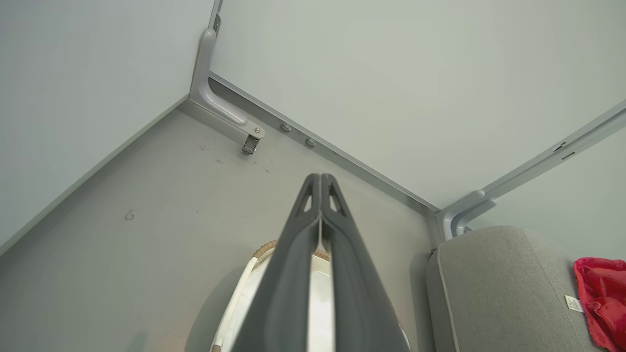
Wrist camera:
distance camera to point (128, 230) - 0.424 metres
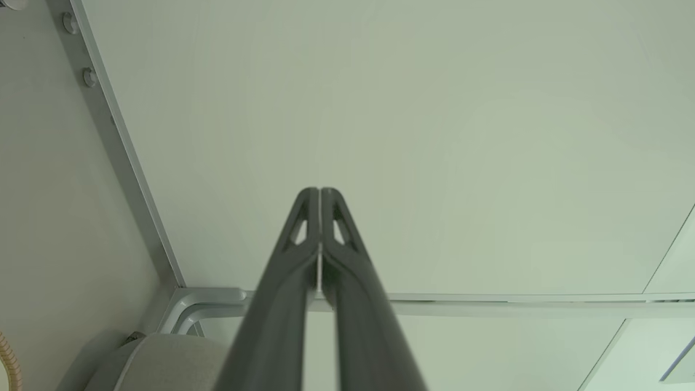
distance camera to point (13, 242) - 0.478 metres
